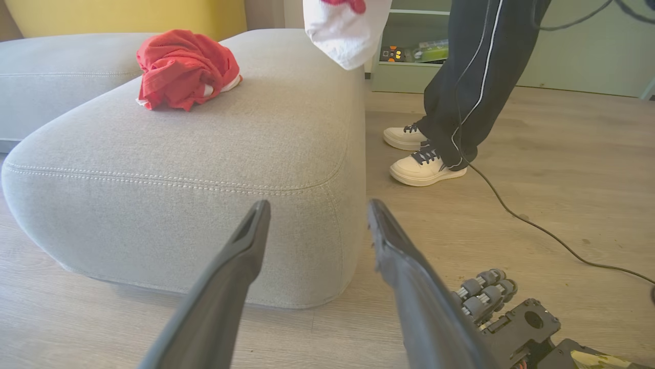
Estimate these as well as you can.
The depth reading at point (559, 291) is 54.9 centimeters.
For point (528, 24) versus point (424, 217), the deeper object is point (424, 217).
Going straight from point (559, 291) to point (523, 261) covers 9.3 centimeters.
